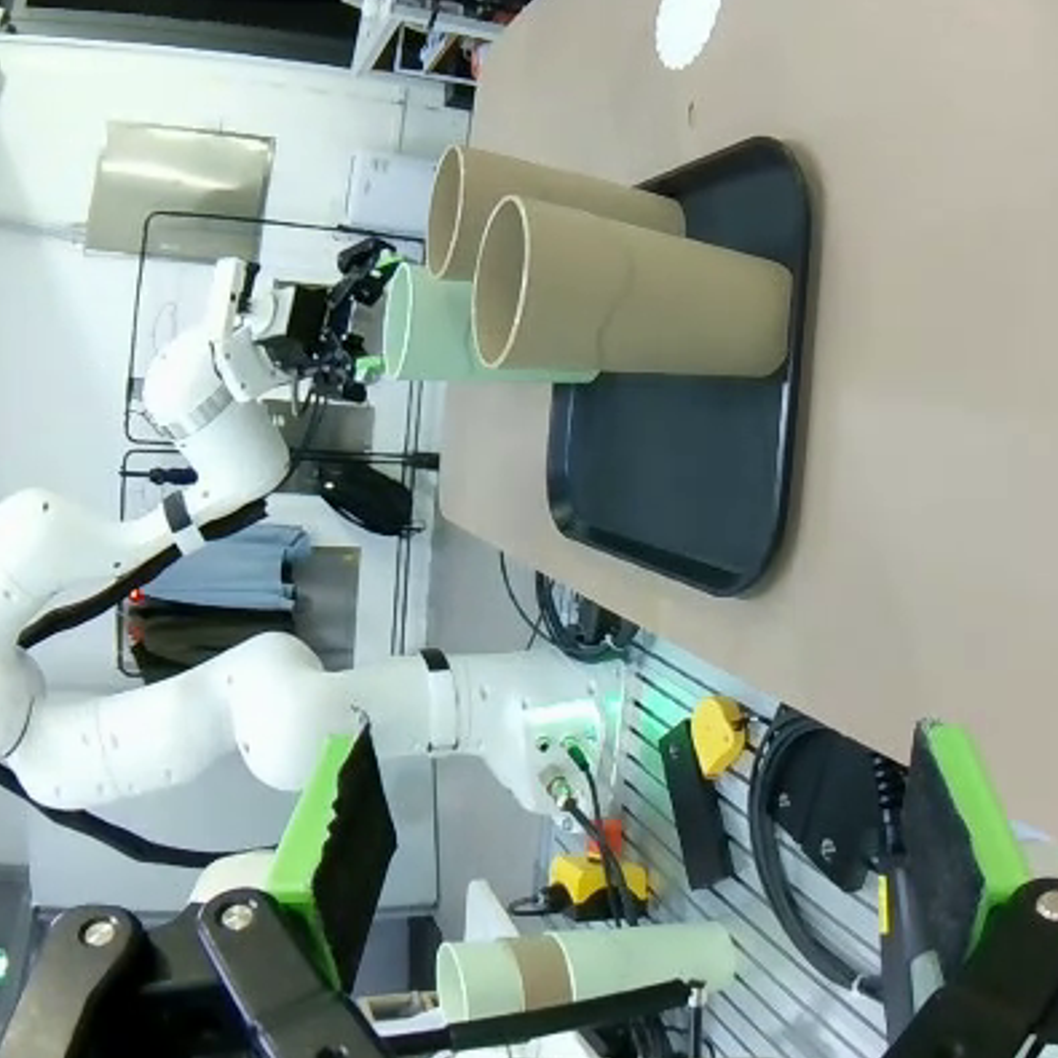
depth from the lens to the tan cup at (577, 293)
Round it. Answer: That's 44cm.
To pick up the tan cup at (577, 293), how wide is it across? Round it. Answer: Approximately 7cm.
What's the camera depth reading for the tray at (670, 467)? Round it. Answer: Approximately 63cm.
